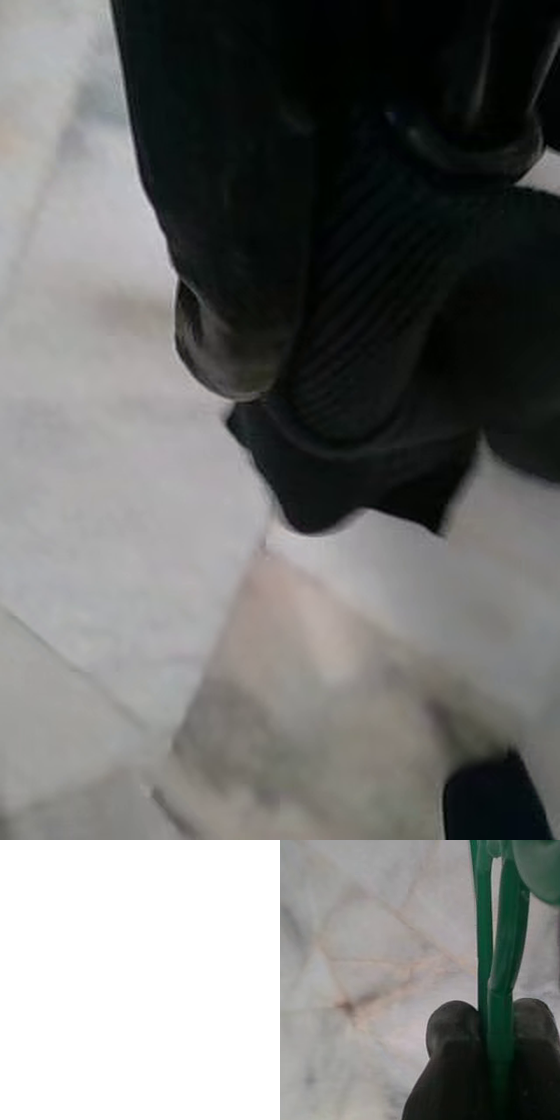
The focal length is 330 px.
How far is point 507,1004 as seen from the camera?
0.236 feet

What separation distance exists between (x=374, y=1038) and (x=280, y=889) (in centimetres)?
31.6

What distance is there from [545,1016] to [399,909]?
511mm

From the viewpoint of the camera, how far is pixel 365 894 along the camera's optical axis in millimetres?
580

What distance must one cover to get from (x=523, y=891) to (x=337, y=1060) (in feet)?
2.277

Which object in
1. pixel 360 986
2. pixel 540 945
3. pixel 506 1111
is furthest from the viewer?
pixel 360 986

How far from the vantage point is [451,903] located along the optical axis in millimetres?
540

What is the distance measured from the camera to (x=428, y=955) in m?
0.577

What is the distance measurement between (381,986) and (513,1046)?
0.560 metres

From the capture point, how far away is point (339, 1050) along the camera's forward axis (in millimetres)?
700

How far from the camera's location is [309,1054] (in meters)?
0.732

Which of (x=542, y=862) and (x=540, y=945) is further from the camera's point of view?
(x=540, y=945)

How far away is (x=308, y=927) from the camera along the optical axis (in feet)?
2.069

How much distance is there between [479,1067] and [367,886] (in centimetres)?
54.7

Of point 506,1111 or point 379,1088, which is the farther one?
point 379,1088

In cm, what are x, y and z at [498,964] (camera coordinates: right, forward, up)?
(1.7, 7.0, 0.3)

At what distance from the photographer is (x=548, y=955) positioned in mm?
515

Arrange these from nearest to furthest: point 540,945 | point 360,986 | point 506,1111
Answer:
point 506,1111
point 540,945
point 360,986

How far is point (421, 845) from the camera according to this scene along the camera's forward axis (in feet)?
1.736

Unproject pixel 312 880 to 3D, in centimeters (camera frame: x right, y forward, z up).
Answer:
(-18.1, 59.9, 16.8)

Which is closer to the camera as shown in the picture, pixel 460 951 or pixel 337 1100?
pixel 460 951

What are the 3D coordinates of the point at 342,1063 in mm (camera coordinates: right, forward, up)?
(-160, 707, -173)
